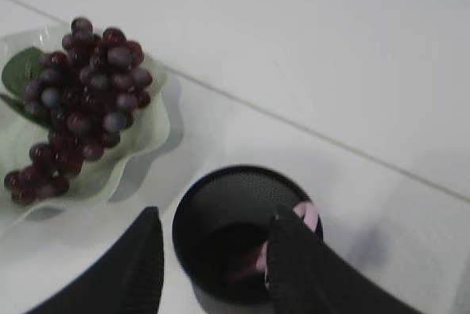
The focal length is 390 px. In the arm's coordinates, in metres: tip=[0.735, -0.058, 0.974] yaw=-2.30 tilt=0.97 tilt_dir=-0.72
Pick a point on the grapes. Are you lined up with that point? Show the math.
Grapes: pixel (80, 106)
Where the gripper would land, going straight down: (214, 278)
Gap right in the picture: about -0.102 m
Gap up in the picture: about 0.138 m
Picture right, in the arm's axes = (cos(yaw), sin(yaw)) = (cos(-2.30), sin(-2.30)) = (-0.666, -0.746)
Picture up, in the arm's axes = (-sin(yaw), cos(yaw)) = (0.746, -0.666)
Move = gap right * picture right + gap up * picture up = -0.102 * (-0.666, -0.746) + 0.138 * (0.746, -0.666) = (0.171, -0.016) m
Goal = tip + move = (0.735, -0.058) + (0.171, -0.016) = (0.906, -0.074) m
Length of the move = sqrt(0.171^2 + (-0.016)^2) = 0.172 m
Lined up (within 0.02 m)? 0.172 >= 0.02, so no
